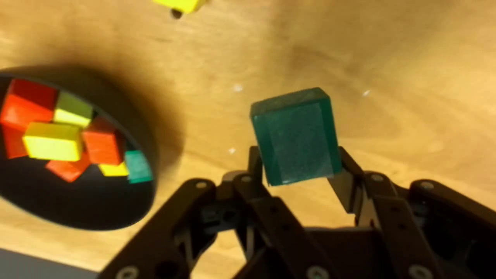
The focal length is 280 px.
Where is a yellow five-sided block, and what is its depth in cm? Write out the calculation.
Location: (52, 140)
Opposite edges: (51, 159), (54, 123)
Size in pixels = sqrt((54 - 51)**2 + (159 - 123)**2) = 36 px
Actual size ~ 3.3 cm
Distance = focal length * actual size / size in pixels = 280 * 3.3 / 36 = 25.7 cm
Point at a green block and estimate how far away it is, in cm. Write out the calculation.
Location: (291, 116)
Opposite edges: (287, 93), (302, 180)
Size in pixels = sqrt((302 - 287)**2 + (180 - 93)**2) = 88 px
Actual size ~ 4.5 cm
Distance = focal length * actual size / size in pixels = 280 * 4.5 / 88 = 14.3 cm
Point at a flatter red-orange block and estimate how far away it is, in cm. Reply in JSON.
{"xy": [104, 140], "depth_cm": 24.7}
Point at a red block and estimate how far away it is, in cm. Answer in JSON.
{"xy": [31, 97], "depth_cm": 23.1}
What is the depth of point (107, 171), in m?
0.297
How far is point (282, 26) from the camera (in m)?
0.220
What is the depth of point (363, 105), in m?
0.254
